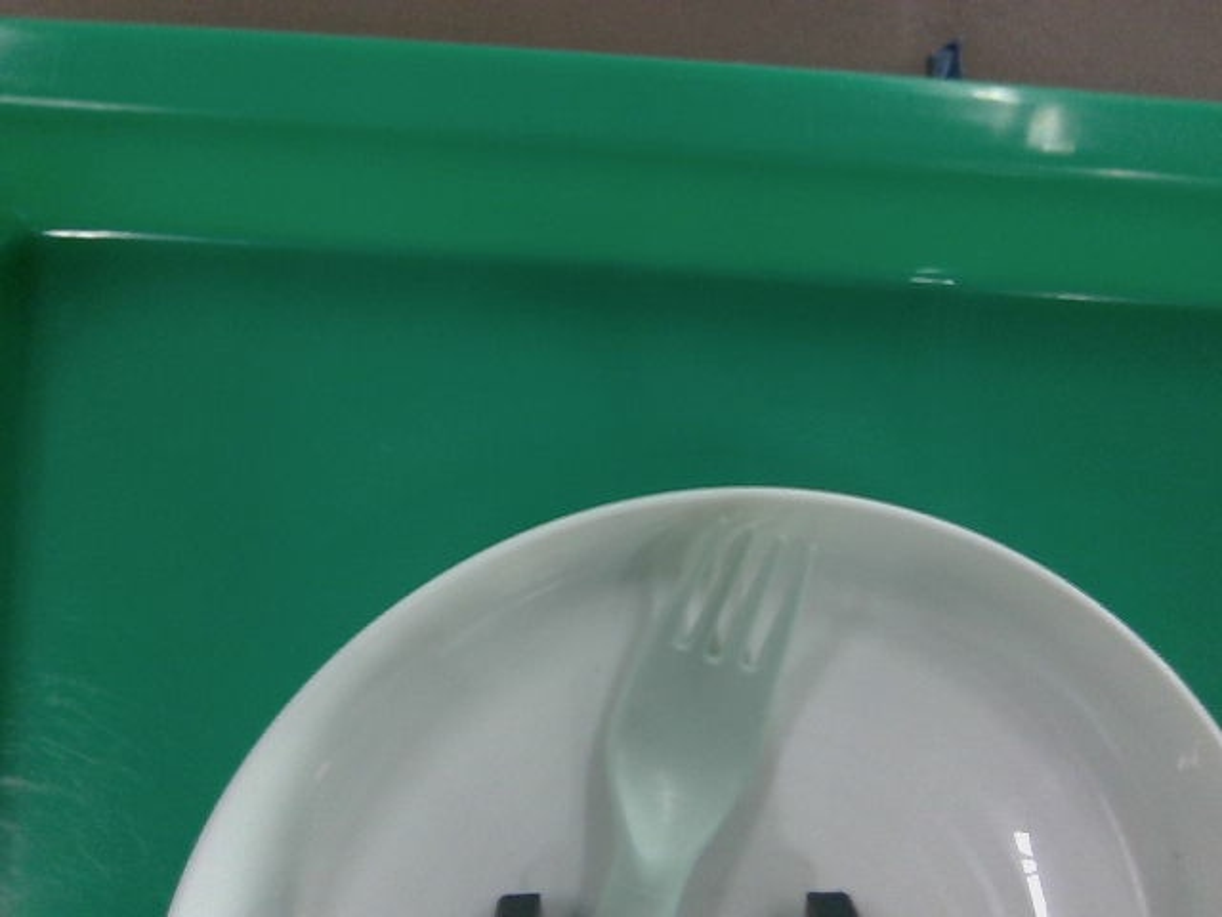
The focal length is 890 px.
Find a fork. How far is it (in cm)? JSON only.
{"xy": [690, 717], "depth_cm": 15.3}
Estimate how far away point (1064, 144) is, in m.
0.135
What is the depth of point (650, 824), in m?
0.152
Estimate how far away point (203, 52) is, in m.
0.131
